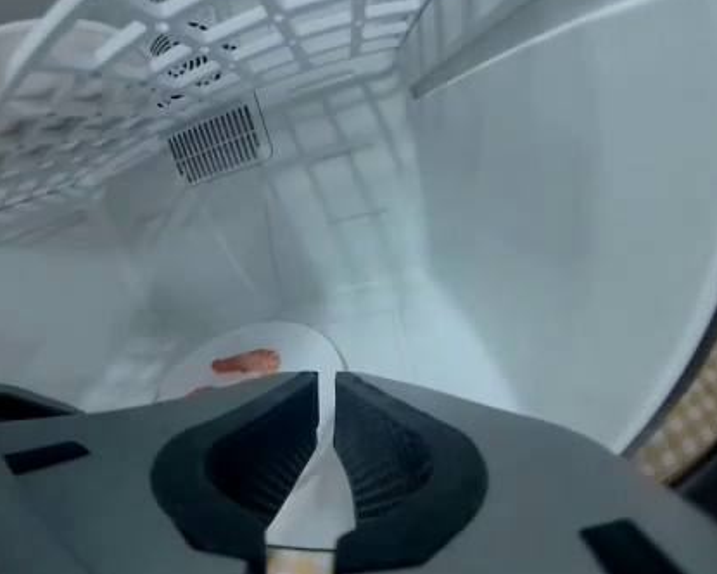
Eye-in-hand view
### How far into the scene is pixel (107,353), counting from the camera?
21.2 cm.

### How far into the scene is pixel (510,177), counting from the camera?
9.2 cm.

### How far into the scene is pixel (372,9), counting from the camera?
8.7 cm.

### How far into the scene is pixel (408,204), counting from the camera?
22.5 cm.

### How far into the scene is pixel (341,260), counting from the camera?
25.1 cm.

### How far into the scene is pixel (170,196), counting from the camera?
21.3 cm.

